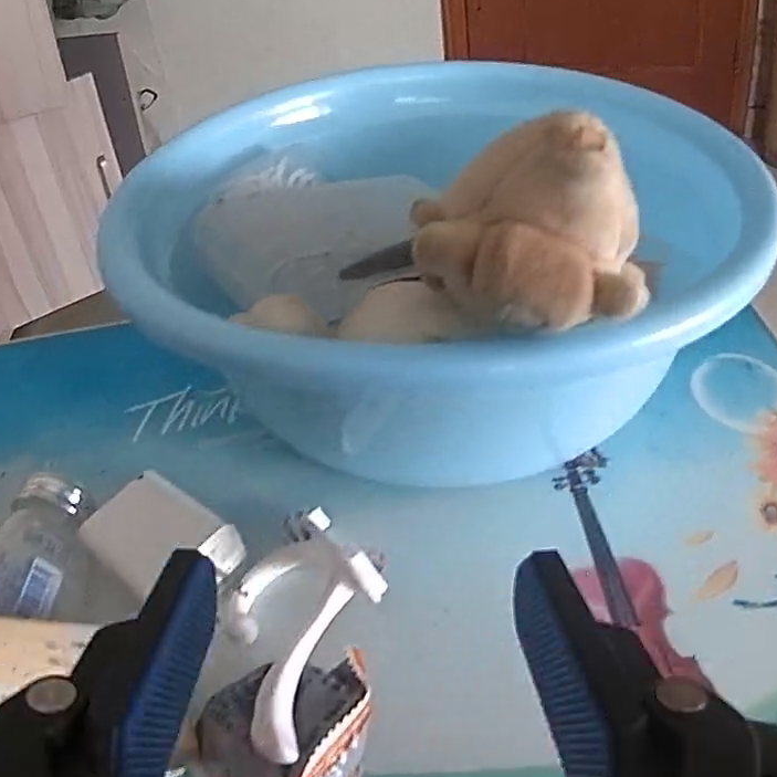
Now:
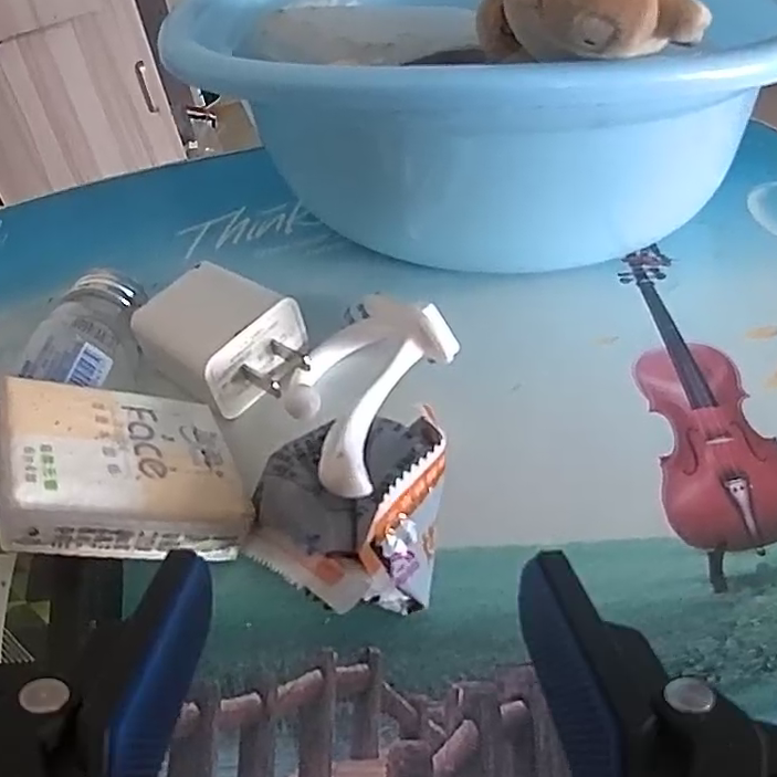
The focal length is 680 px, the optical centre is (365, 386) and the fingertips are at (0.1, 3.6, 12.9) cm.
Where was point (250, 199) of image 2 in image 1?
[195, 380]
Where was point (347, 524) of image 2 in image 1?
out of view
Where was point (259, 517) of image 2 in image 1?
[201, 750]
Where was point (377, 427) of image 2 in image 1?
[306, 677]
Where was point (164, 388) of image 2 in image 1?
[111, 602]
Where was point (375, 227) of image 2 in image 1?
[314, 444]
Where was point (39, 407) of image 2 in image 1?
out of view
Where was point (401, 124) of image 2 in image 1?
[331, 386]
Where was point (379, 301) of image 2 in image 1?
[316, 521]
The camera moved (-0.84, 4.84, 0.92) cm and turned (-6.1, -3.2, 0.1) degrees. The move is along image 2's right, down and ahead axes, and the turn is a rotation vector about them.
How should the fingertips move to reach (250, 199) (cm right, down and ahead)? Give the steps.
In image 1: (195, 380)
Lens distortion: small
With the camera's turn undone = (195, 380) rotated by (6.1, 3.2, -0.1) degrees = (234, 308)
Shift in y = 308 - 199 = 109 px
Pixels from centre = 308 - 386 = -78 px
Depth = (focal length * move down - pixels from centre * move ahead) / shift = (680 * 4.84 - (-78) * 0.92) / 109 = (3291.2 - (-71.76)) / 109 = 3362.96 / 109 = 30.9 cm
Right of the camera ~ -5.4 cm
Down from the camera ~ -8.8 cm
Offset = (right, down, depth) - fingertips = (-5.4, -8.8, 30.9) - (0.1, 3.6, 12.9) = (-5.5, -12.4, 18.0) cm
Would closing now pinch that exact spot? no
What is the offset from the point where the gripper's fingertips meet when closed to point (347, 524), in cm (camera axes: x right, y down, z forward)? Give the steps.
In image 1: out of view, so can't triangulate
Estimated depth ~ 13.9 cm
Right of the camera = (x - centre x) * depth / focal length = (347 - 365) * 13.9 / 680 = -0.4 cm
Down from the camera = (y - centre y) * depth / focal length = (524 - 386) * 13.9 / 680 = 2.8 cm
Offset = (right, down, depth) - fingertips = (-0.4, 2.8, 13.9) - (0.1, 3.6, 12.9) = (-0.5, -0.8, 1.0) cm
Would closing now pinch that exact spot? maybe
